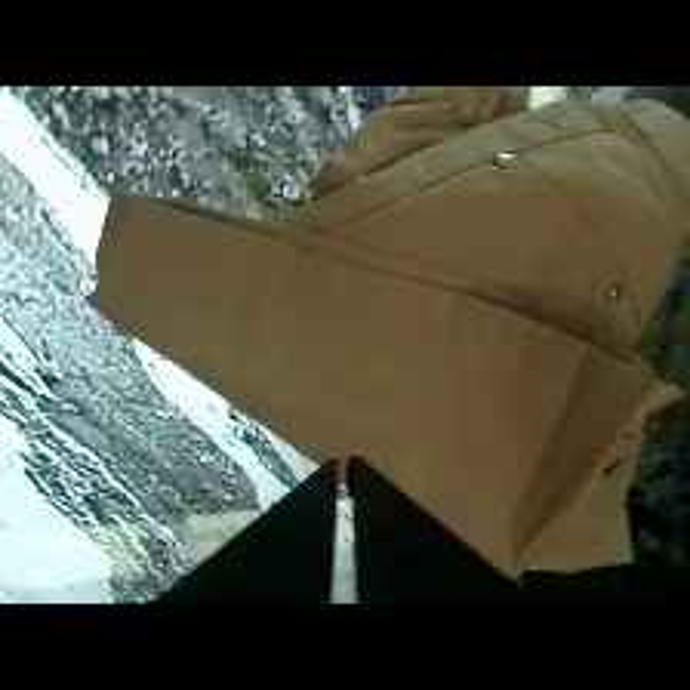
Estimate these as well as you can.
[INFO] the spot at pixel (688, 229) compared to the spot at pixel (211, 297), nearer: The spot at pixel (211, 297)
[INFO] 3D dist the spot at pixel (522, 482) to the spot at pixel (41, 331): 235 mm
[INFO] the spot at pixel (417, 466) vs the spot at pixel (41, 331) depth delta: 51 mm
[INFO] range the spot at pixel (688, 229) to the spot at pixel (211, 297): 250 mm
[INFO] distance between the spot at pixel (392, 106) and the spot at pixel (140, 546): 231 mm
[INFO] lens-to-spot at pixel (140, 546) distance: 326 mm
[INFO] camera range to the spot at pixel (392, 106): 344 mm
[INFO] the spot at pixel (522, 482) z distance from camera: 367 mm
